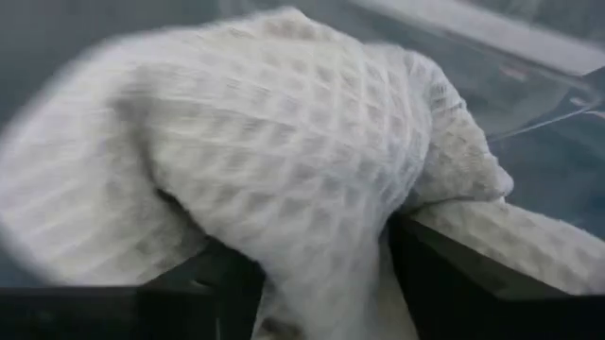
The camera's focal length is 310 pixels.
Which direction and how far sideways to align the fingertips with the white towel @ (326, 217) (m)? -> left: 0.005
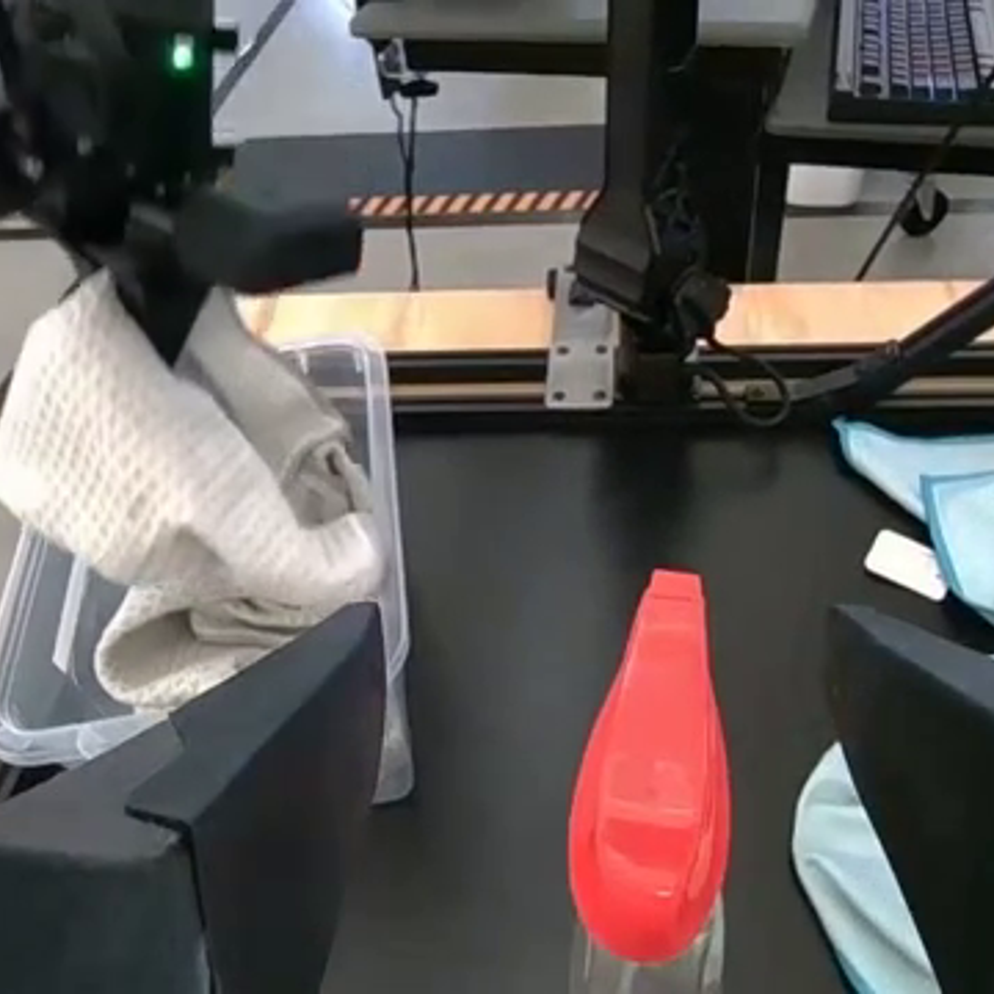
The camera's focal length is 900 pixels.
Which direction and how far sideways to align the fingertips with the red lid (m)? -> right: 0.018
